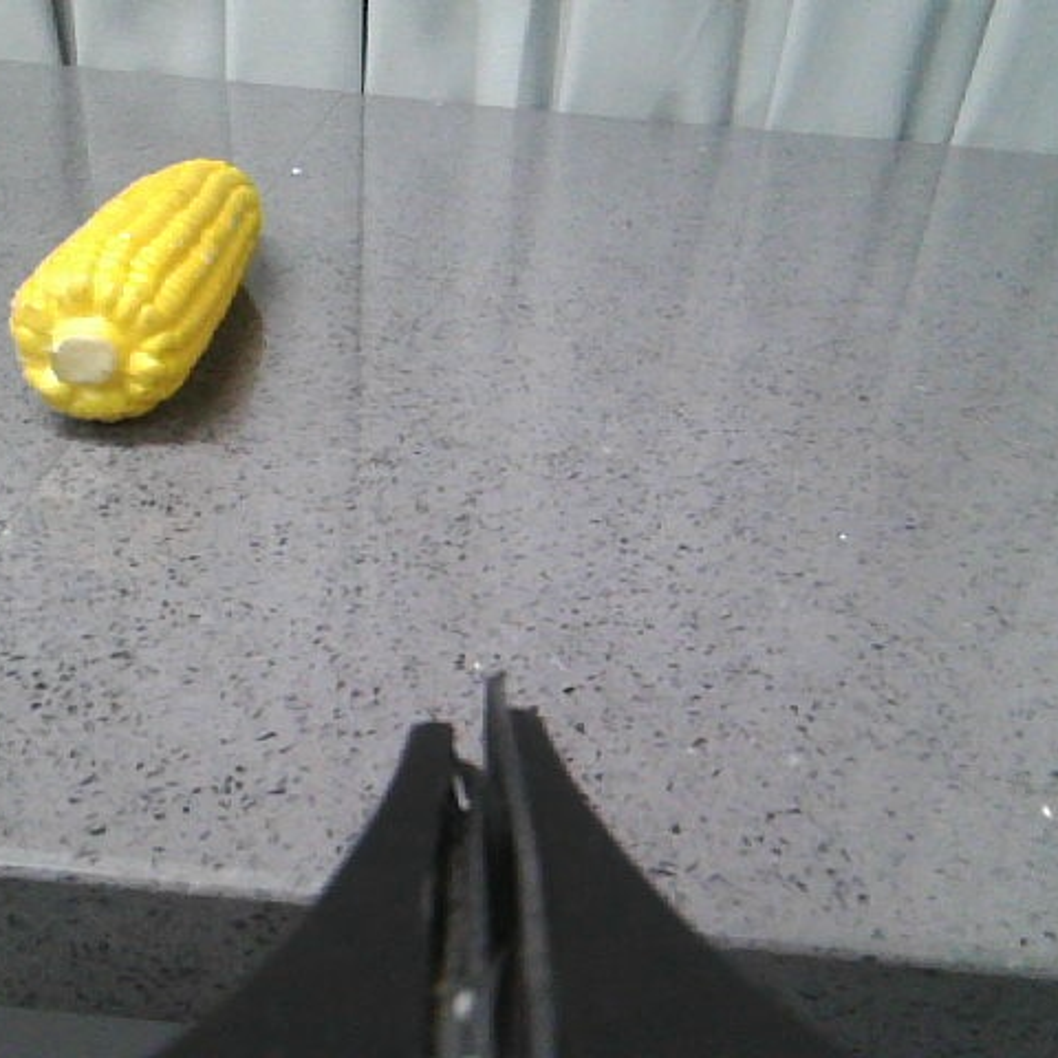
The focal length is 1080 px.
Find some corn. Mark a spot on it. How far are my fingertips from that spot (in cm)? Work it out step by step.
Where the fingertips would meet: pixel (486, 801), depth ≈ 11.7 cm
Corn: pixel (120, 309), depth ≈ 28.3 cm
Forward = object depth − fingertip depth = 28.3 − 11.7 = 16.6 cm
Right of the fingertips ≈ -9.1 cm
Down from the fingertips ≈ -8.2 cm
Distance = √(forward² + right² + down²) = √(16.6² + (-9.1)² + (-8.2)²) = 20.6 cm
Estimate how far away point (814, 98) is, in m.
0.72
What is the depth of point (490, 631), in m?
0.25
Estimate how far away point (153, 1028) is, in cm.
19.8
